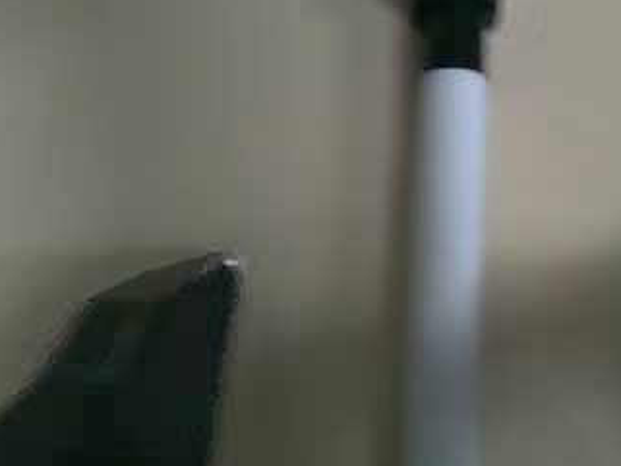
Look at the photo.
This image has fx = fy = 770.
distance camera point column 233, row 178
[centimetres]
Around 11.0 centimeters.
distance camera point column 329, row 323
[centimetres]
Around 10.4 centimeters.
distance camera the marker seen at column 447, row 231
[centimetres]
Around 9.6 centimeters.
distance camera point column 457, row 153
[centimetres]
Around 9.8 centimeters.
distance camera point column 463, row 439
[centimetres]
Around 9.3 centimeters.
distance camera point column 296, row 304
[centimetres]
Around 10.5 centimeters.
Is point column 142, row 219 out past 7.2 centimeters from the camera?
Yes.
